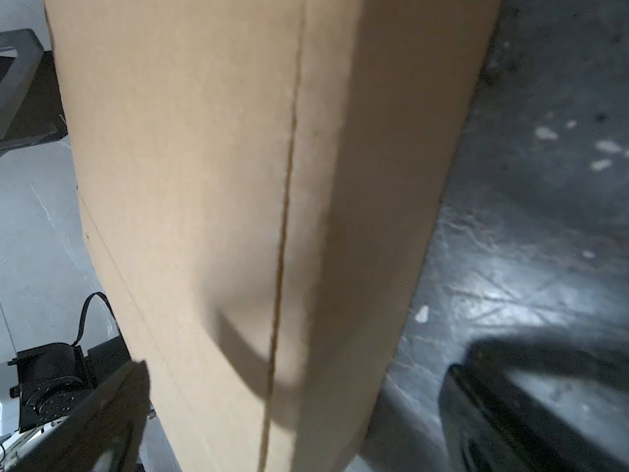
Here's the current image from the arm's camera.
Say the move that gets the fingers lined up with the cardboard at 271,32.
Left: 0.3 cm and up: 8.5 cm
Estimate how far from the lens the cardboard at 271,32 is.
Approximately 5.2 cm
